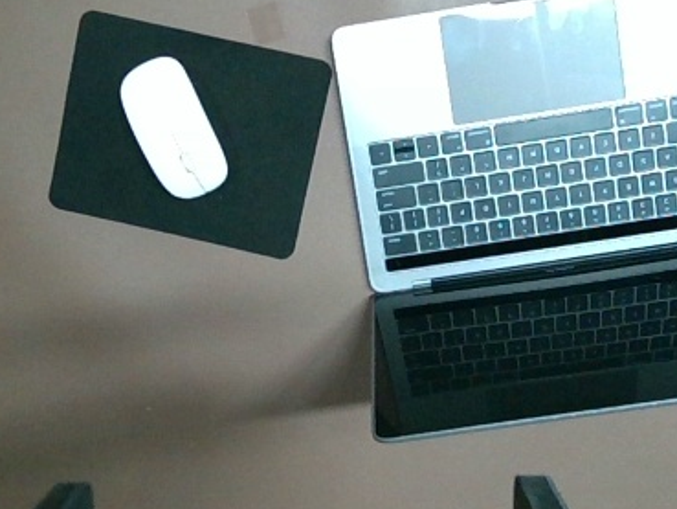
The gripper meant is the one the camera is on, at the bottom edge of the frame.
Input: how much do we translate the arm in the plane normal to the approach direction to target the silver-grey laptop at x=527, y=135
Answer in centimeters.
Output: 14.6 cm right / 9.9 cm up.
Input: How far forward, along the gripper's axis, is the silver-grey laptop at x=527, y=135 from the tips of the jaws in centimeters?
Output: 40.0 cm.
